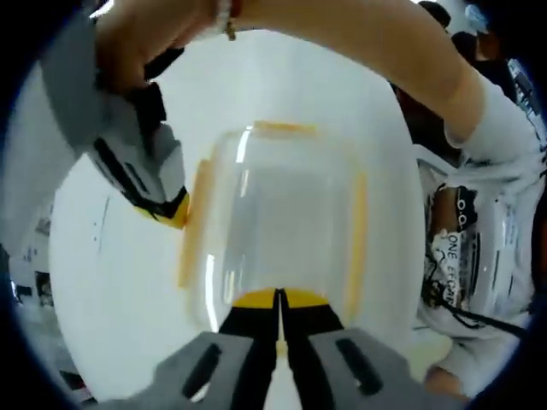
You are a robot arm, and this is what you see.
Does the spot at (x=269, y=142) fall at a range of less than 20 centimetres from the camera?
1) No 2) Yes
Answer: 1
Does the spot at (x=173, y=167) fall at a range of less than 12 centimetres from the camera?
1) No 2) Yes
Answer: 2
Does the spot at (x=226, y=137) fall at a range of less than 60 centimetres from the camera?
1) No 2) Yes
Answer: 2
